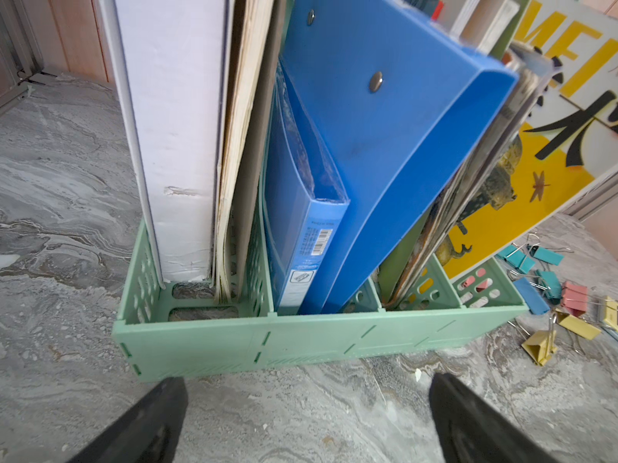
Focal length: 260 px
Along the gripper's pointing direction, would the file holder at (304,341) lie beyond a 1.8 inches advance? (yes/no)
Yes
From the wrist camera, does the yellow book cover at (545,160) show up left or right of the gripper?
Right
How far past the fingertips, in the pointing direction, is the blue folder at (304,201)?
2 inches
For the fingers to point straight at the blue folder at (304,201), how much horizontal and vertical travel is needed?
Left: 0 inches, then up: 2 inches
